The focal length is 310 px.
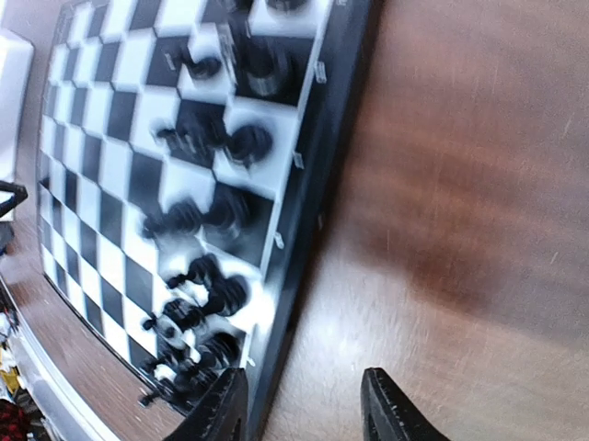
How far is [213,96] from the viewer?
4.88 inches

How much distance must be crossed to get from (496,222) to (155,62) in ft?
0.569

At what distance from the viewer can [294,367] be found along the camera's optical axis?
14.5 centimetres

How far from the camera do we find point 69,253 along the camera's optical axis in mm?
210

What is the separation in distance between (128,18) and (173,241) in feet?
0.471

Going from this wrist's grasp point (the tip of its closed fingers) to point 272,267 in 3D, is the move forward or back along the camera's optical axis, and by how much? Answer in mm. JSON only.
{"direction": "forward", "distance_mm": 33}

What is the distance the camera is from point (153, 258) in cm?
15.5

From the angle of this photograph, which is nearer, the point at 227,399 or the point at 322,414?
the point at 227,399

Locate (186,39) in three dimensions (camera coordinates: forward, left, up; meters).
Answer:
(0.127, 0.055, 0.087)

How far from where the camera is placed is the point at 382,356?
12.4 cm

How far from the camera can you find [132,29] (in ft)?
0.475

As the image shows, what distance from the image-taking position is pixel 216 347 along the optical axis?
0.142 meters

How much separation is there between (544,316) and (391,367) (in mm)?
69

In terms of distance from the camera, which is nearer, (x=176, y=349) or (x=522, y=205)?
(x=522, y=205)

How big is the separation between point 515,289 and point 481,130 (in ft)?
0.199

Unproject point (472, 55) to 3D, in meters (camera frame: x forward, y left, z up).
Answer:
(0.091, -0.063, 0.059)

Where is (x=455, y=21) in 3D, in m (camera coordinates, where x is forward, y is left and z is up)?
(0.091, -0.058, 0.074)

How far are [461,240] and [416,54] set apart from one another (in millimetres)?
71

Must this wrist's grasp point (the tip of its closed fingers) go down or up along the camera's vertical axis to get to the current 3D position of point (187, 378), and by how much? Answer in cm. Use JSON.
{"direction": "down", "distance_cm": 3.7}

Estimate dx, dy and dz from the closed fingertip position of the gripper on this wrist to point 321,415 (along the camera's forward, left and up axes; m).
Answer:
(0.052, -0.010, -0.051)

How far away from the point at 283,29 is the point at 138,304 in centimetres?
17.0

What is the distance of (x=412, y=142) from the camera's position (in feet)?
0.351

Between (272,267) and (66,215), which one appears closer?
(272,267)

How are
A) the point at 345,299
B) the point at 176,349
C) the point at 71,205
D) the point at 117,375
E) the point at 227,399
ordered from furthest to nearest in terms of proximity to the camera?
the point at 117,375, the point at 71,205, the point at 176,349, the point at 345,299, the point at 227,399

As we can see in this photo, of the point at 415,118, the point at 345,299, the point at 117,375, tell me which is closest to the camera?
the point at 415,118

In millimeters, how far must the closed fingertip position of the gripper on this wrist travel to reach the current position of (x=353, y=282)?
48

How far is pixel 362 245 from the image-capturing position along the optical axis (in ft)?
0.399
